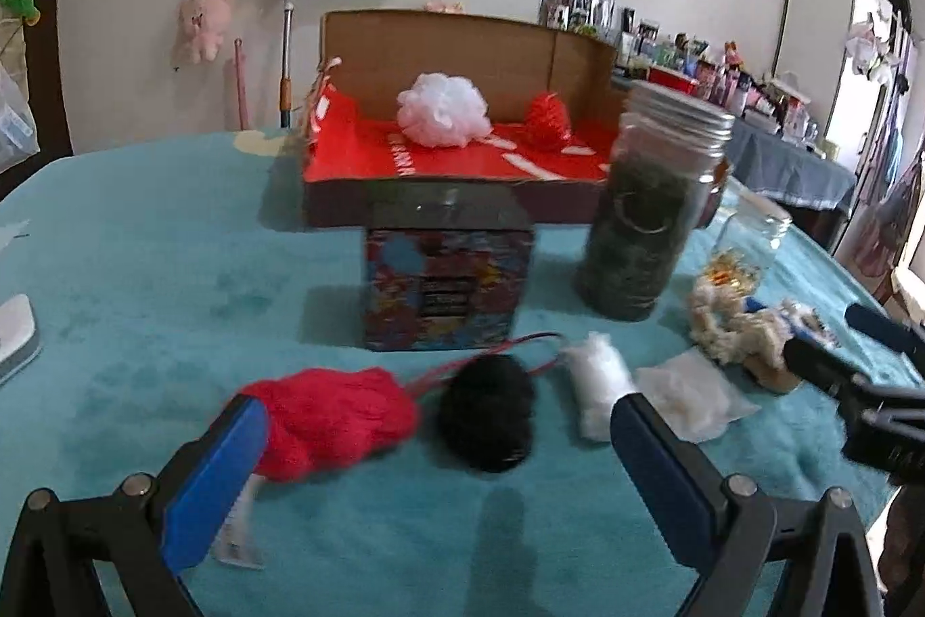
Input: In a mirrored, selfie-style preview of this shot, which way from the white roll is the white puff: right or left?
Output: right
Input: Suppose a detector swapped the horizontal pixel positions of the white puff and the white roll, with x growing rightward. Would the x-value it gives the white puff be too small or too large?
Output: too large
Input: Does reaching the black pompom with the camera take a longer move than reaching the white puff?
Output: no
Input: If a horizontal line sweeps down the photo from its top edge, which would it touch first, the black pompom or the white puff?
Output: the white puff
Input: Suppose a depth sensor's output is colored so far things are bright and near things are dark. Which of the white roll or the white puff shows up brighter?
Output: the white puff
